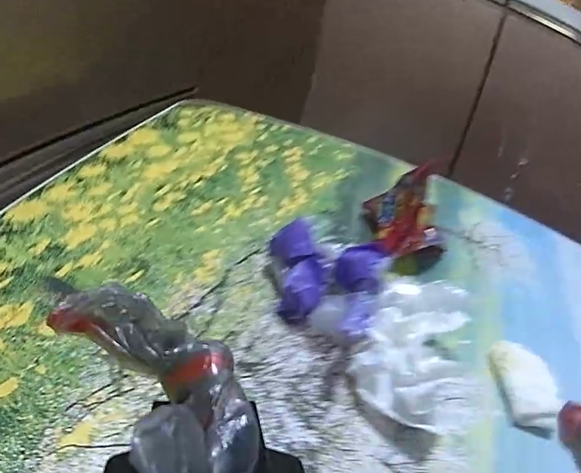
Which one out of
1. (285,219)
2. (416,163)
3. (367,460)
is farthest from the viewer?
(416,163)

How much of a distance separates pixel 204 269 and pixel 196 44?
506 millimetres

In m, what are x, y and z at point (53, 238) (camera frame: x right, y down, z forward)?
(-0.167, -0.001, 0.299)

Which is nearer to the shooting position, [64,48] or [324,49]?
[64,48]

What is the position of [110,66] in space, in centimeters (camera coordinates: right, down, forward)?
(-21.6, -21.9, 52.6)

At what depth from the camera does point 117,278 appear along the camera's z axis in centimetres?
28.3

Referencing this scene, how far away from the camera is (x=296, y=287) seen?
10.94 inches

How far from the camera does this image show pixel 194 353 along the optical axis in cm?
11.8

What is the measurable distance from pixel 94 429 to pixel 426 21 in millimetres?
1178

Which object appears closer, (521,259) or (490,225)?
(521,259)

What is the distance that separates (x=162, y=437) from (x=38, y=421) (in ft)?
0.468

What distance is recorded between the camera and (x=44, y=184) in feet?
1.167

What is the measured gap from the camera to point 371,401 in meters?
0.239

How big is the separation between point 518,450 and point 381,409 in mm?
104

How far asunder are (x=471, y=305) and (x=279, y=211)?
0.178m

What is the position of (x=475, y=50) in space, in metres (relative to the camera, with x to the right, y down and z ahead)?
(0.484, -0.475, 1.052)

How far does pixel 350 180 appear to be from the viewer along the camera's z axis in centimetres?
48.3

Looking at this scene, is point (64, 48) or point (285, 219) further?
point (64, 48)

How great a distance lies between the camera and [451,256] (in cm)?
40.7

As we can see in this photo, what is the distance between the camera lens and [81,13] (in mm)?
439

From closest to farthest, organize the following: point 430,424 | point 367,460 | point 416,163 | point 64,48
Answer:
1. point 367,460
2. point 430,424
3. point 64,48
4. point 416,163

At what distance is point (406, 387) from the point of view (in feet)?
0.781

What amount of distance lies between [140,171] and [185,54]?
349 mm
